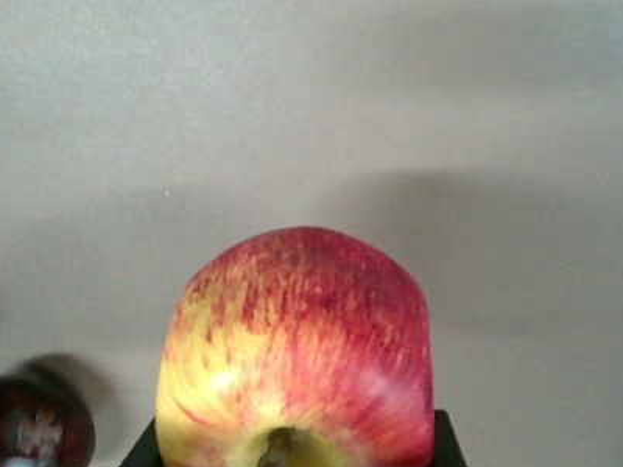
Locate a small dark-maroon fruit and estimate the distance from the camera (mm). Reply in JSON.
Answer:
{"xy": [16, 439], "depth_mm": 245}

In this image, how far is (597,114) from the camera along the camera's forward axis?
9.18 inches

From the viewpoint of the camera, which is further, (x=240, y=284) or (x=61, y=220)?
(x=61, y=220)

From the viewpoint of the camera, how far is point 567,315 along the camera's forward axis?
258 millimetres

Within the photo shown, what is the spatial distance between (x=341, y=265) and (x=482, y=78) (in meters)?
0.134

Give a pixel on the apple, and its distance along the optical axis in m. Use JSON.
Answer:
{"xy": [295, 386], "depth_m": 0.119}

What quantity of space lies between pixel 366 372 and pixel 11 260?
212 millimetres

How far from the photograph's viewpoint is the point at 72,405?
0.268m

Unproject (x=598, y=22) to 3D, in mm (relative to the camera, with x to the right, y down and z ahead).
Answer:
(110, -81, 224)

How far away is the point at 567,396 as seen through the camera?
0.881ft

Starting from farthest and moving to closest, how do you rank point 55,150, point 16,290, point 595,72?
point 16,290 > point 55,150 > point 595,72

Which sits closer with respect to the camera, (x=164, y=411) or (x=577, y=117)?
(x=164, y=411)

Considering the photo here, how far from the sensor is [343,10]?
231 millimetres

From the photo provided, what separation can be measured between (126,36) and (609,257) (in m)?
0.218

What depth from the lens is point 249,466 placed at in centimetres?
12.7

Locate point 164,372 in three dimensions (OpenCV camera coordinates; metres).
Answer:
(-0.031, 0.030, 0.131)

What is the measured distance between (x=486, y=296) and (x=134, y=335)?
0.522 feet

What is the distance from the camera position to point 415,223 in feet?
0.828

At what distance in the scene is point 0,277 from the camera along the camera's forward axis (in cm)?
27.7
